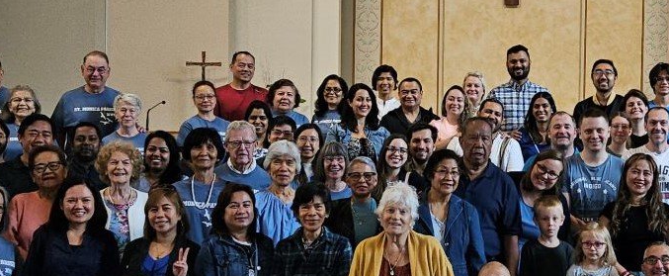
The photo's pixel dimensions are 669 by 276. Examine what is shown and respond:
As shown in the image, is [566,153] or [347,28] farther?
[347,28]

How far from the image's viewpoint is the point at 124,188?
5.86m

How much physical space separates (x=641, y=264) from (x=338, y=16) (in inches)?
200

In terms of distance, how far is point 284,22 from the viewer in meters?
10.5

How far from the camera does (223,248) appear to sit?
18.0 feet

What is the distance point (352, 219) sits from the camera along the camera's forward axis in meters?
5.73

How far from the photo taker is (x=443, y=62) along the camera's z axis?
10.7 m

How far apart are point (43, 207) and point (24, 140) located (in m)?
0.53

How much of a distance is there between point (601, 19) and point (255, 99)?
3.46 meters

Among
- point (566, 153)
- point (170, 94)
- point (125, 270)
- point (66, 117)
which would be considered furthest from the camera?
point (170, 94)

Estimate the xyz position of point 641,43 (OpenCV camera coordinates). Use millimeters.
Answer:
(2298, -707, 10528)

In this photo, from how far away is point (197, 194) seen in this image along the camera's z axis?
19.7ft

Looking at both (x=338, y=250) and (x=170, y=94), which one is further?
(x=170, y=94)

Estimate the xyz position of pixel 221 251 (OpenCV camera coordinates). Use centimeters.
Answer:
(-42, 43, 547)

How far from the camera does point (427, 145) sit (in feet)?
20.3

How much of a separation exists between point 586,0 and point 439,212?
5.22 m

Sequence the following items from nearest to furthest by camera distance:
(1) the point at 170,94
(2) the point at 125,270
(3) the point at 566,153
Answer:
(2) the point at 125,270, (3) the point at 566,153, (1) the point at 170,94

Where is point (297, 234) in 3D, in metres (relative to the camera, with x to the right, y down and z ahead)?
(-0.14, 0.37, 5.54)

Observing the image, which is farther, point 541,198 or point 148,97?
point 148,97

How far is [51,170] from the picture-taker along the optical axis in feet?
18.9

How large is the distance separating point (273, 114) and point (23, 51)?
3716 millimetres

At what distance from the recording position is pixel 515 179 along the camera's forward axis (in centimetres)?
636

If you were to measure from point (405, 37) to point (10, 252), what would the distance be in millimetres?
5516
